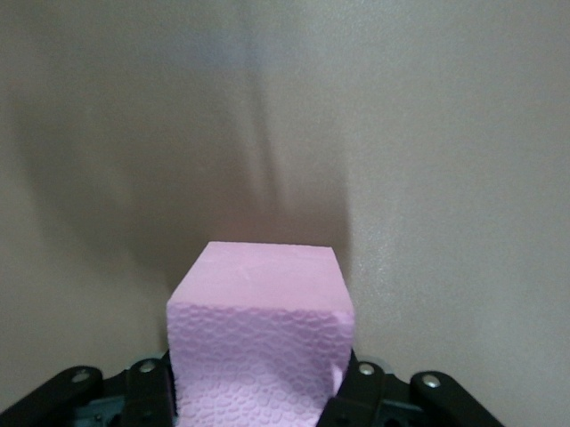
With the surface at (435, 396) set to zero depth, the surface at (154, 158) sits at six centimetres.
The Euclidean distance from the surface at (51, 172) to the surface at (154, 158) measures five centimetres.
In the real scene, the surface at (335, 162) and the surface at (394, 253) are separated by five centimetres, point to point.
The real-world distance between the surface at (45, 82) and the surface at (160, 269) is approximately ten centimetres.
